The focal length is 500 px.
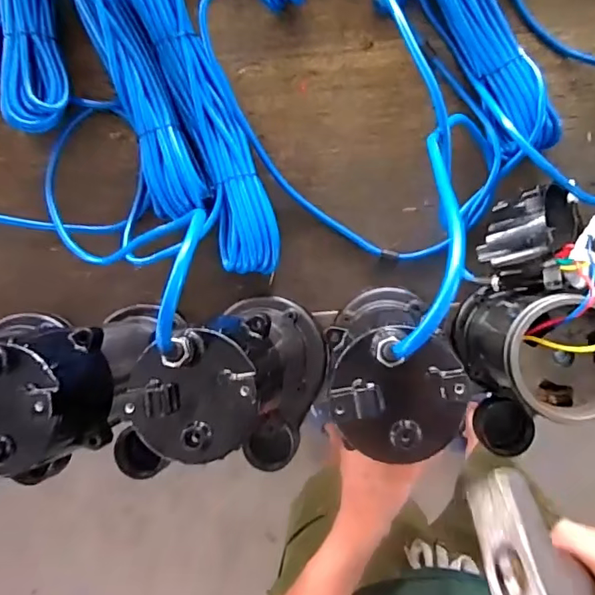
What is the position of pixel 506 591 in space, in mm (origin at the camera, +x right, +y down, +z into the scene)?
(113, 156, 270)

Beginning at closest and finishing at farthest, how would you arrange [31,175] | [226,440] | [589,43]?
[226,440] < [589,43] < [31,175]

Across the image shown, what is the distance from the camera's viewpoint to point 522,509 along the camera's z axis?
28.7 cm

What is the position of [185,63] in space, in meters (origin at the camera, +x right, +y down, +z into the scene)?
(-0.116, -0.247, 0.519)

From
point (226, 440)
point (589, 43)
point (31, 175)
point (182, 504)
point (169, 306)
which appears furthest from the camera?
point (182, 504)

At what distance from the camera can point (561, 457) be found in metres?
1.304

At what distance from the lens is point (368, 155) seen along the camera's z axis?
1.767ft

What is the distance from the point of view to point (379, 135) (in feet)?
1.754

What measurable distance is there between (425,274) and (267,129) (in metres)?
0.237

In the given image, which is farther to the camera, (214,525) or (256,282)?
(214,525)

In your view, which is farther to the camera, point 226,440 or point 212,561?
point 212,561

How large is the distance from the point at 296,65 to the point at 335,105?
0.210ft

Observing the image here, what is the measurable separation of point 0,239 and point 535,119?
604 mm

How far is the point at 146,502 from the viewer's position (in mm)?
1542

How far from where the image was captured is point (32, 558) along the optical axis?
1.540 metres

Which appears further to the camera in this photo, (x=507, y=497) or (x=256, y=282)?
(x=256, y=282)

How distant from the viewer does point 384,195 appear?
1.772 feet

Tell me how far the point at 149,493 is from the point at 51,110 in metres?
1.266

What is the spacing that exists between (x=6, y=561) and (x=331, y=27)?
1.657 meters

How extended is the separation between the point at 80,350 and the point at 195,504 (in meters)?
1.298

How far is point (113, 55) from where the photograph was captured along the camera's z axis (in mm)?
519

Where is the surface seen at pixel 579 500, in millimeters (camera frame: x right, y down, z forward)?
(737, 525, 1273)

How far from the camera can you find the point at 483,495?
29.9 centimetres
